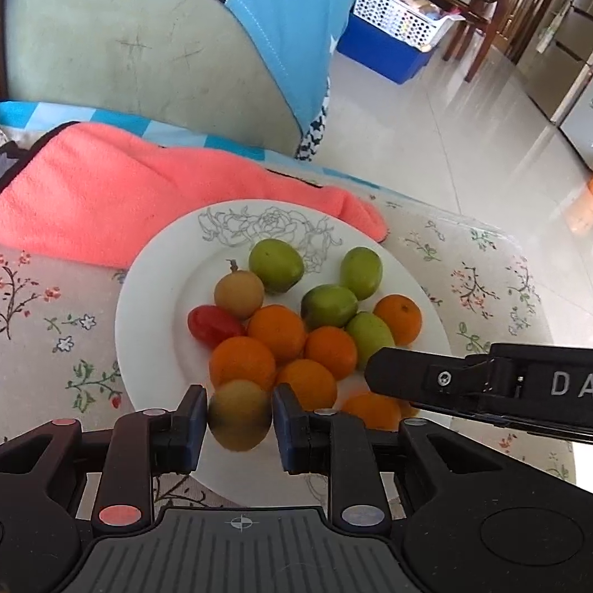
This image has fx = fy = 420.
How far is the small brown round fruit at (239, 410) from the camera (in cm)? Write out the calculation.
Physical size ≈ 2.5 cm
Edge pixels: (239, 380), (239, 451)
Apparent size = 451 - 380 = 71 px
Depth = focal length * physical size / apparent size = 420 * 2.5 / 71 = 14.8 cm
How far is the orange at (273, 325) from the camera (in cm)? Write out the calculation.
Physical size ≈ 3.1 cm
Edge pixels: (256, 310), (300, 351)
Apparent size = sqrt((300 - 256)^2 + (351 - 310)^2) = 60 px
Depth = focal length * physical size / apparent size = 420 * 3.1 / 60 = 21.7 cm
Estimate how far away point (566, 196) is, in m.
1.420
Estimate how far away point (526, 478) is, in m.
0.061
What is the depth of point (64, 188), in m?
0.236
